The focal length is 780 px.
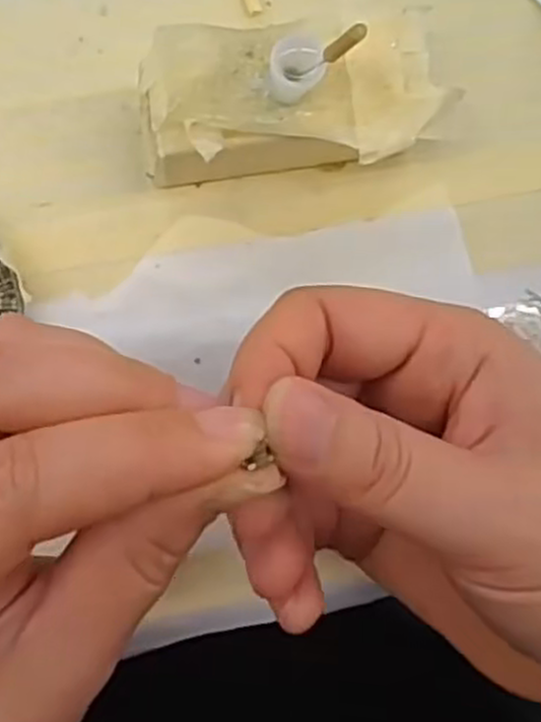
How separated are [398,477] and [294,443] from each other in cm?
2.2

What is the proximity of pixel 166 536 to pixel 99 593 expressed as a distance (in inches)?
0.68

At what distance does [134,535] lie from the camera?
14.6 centimetres

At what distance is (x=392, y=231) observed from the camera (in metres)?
0.242

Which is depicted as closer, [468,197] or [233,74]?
[233,74]

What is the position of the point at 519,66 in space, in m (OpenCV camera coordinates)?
(0.080, -0.094, 0.248)

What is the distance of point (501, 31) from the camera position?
0.811 feet

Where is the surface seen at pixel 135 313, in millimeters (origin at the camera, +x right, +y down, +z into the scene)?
(-40, -14, 230)

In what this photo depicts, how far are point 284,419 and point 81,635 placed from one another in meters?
0.056

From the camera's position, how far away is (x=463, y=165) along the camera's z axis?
0.808 feet

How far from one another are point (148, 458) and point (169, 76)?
114mm

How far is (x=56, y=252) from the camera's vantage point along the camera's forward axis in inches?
9.03

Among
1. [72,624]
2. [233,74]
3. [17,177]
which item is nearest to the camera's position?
[72,624]

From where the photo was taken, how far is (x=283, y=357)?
16.3cm

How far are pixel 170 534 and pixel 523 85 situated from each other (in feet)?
0.609

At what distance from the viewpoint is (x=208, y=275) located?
0.234 metres

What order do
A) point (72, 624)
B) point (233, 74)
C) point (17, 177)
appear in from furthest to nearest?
point (17, 177) > point (233, 74) > point (72, 624)

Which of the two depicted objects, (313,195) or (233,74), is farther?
(313,195)

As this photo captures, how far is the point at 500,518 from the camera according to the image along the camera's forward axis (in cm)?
15.7

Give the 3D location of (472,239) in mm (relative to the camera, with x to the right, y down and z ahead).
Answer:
(62, -38, 245)

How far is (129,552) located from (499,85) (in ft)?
0.612

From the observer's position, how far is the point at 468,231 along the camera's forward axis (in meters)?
0.244
